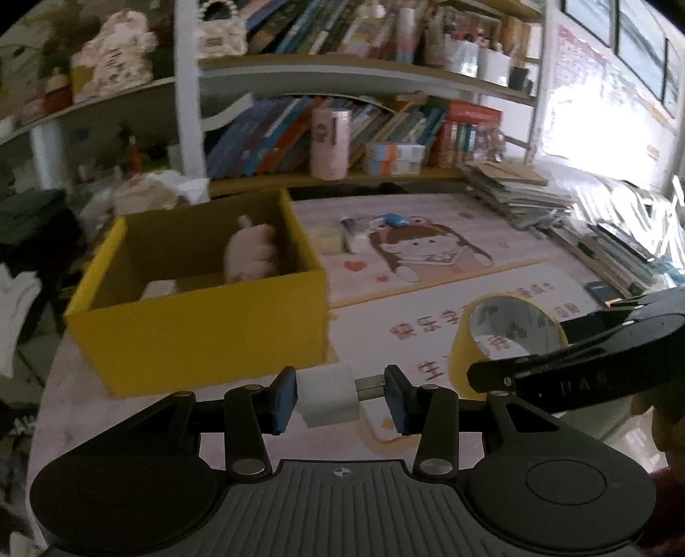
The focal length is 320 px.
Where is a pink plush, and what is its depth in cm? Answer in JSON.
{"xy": [251, 255], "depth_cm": 38.3}
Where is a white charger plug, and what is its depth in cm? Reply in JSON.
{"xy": [328, 399], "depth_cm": 13.8}
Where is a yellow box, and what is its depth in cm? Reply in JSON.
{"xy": [201, 339], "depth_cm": 25.8}
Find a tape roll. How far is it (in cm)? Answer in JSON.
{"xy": [505, 334], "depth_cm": 24.7}
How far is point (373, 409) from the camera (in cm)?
29.2
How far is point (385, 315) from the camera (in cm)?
40.1
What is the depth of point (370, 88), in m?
0.79
